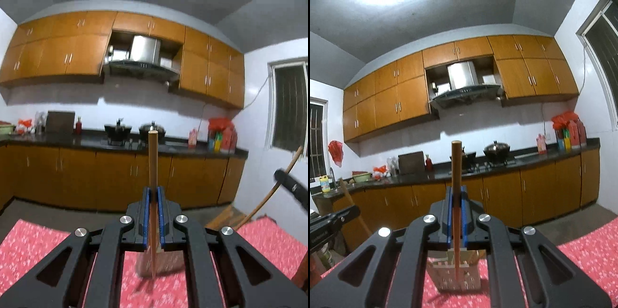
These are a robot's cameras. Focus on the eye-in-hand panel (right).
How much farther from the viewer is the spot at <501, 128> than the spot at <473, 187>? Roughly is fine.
Roughly 0.5 m farther from the camera.

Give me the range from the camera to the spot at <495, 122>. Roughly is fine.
Roughly 1.9 m.

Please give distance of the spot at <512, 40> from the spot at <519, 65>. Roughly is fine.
It comes to 0.4 m.

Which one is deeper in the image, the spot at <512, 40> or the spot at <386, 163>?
The spot at <386, 163> is deeper.

